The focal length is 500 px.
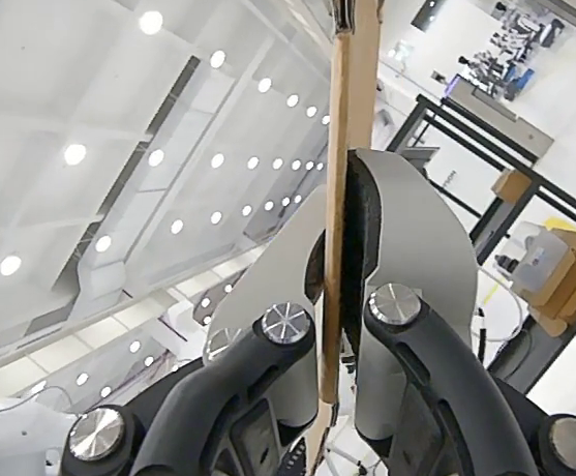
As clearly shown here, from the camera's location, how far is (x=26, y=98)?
403.2 centimetres

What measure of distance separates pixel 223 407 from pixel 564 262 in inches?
56.84

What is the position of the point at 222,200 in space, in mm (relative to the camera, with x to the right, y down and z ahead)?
(-947, -513, 6921)

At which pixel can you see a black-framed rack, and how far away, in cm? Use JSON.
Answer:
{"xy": [538, 185], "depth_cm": 127.7}

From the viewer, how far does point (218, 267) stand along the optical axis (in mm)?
7179

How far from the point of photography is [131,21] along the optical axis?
4.331 meters

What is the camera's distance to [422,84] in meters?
5.504

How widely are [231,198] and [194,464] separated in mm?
6980

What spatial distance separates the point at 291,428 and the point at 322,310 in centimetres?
2.6

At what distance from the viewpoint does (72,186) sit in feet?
16.306

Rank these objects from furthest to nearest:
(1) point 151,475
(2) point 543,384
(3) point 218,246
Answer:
(3) point 218,246 → (2) point 543,384 → (1) point 151,475

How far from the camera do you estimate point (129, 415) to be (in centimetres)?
8.4

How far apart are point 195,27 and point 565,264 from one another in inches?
180.47

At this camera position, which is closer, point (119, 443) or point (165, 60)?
point (119, 443)

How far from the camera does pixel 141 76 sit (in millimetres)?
4790

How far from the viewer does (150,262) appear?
6.699 meters

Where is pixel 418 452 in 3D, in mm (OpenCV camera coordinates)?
(21, 35, 83)
